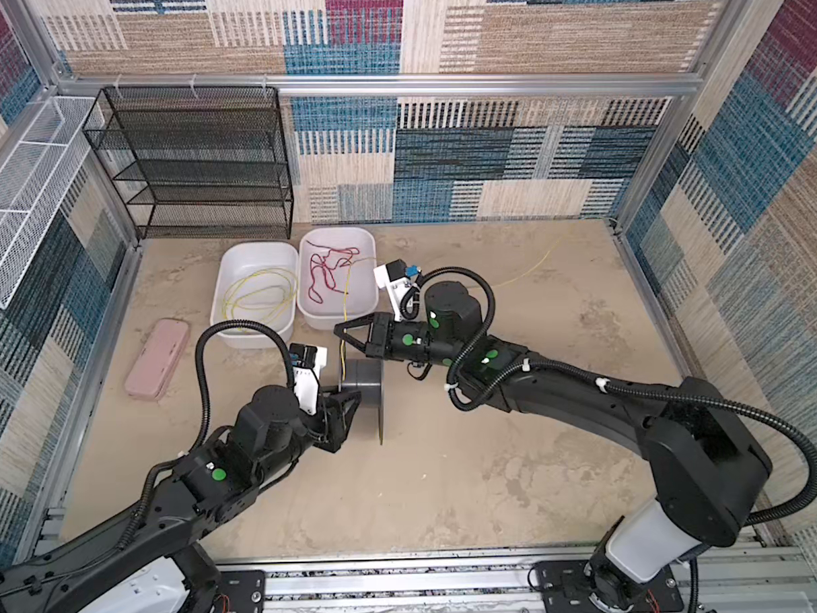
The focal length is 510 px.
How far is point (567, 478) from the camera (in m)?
0.857
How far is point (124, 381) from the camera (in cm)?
94.0
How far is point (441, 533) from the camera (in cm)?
80.2
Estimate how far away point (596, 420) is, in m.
0.533
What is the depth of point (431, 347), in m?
0.697
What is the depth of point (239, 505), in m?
0.578
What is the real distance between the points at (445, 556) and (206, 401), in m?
0.458
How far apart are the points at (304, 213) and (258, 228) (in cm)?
19.1
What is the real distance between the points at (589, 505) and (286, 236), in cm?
75.1
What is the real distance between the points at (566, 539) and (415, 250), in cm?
64.9
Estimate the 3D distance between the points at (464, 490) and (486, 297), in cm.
35.4
